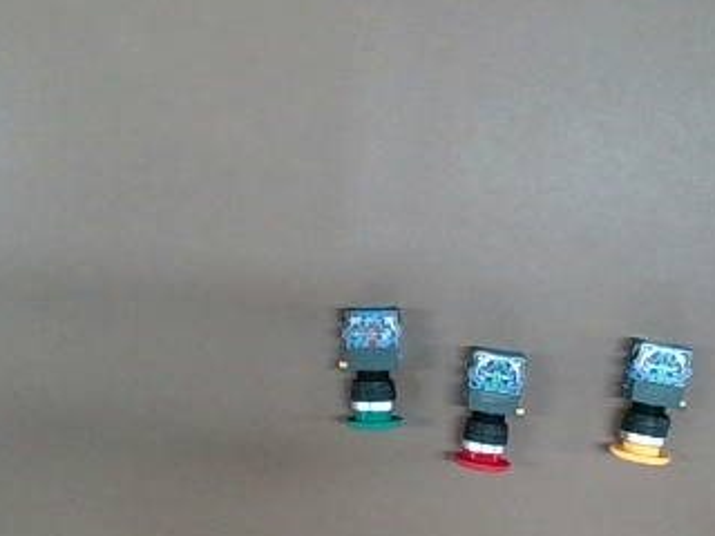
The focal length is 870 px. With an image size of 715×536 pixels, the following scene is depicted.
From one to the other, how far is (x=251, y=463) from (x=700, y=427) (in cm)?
30.1

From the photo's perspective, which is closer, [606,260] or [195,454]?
[606,260]

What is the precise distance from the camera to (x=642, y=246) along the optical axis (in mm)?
547

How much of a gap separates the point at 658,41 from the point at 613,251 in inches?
5.12

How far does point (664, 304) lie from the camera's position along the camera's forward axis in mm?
547

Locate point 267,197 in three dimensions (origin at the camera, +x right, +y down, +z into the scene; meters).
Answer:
(-0.057, -0.044, 0.570)

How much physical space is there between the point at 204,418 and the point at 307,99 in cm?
22.0

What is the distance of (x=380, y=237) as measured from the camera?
564 mm

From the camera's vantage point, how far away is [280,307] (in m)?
0.57

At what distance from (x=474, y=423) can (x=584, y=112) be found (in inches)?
8.13

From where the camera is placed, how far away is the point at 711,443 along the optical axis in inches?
21.61

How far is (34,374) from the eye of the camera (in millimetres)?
593

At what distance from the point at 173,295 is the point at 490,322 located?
209mm

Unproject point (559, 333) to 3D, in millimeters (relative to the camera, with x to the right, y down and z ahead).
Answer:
(132, 43, 555)

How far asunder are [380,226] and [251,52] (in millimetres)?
135

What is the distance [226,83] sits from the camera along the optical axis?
0.57m

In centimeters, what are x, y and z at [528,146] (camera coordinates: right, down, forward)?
(10.8, -7.5, 55.1)

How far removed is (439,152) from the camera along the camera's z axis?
21.91 inches

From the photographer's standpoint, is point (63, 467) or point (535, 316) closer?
point (535, 316)

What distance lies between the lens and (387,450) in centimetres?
57.2

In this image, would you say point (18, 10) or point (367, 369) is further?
point (18, 10)
